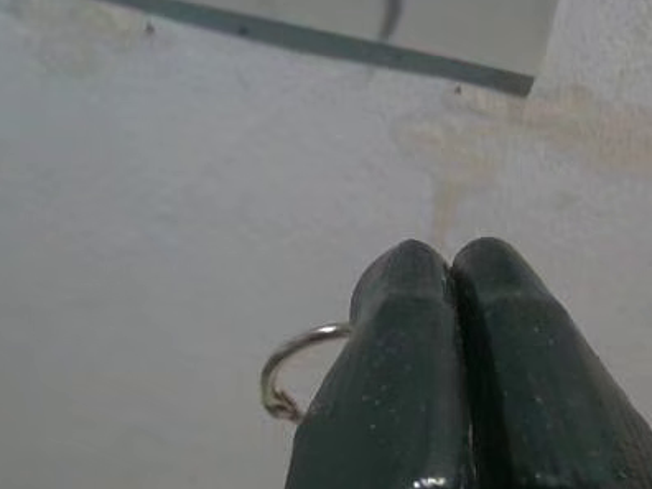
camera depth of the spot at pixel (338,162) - 14.5 inches
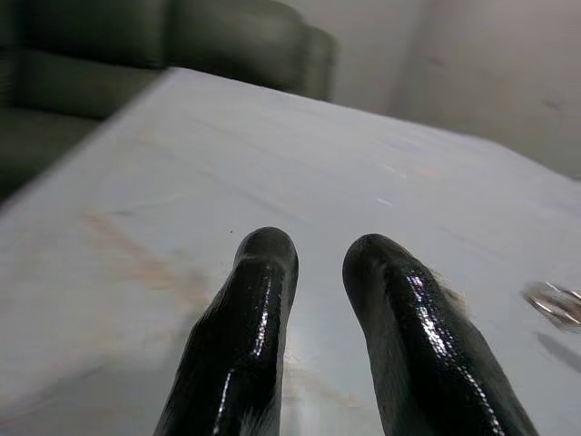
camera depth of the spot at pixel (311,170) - 15.3 inches
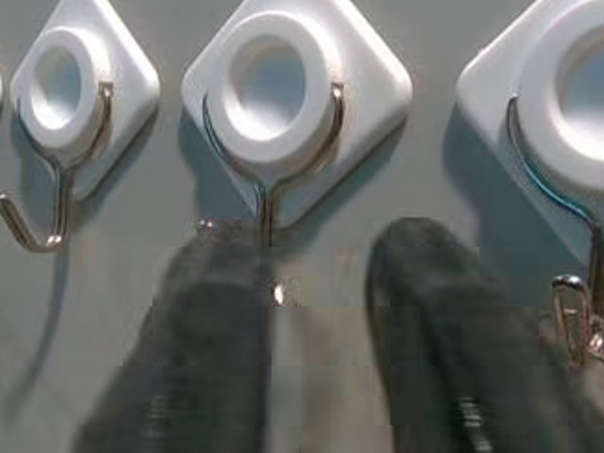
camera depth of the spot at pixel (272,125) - 5.7 inches
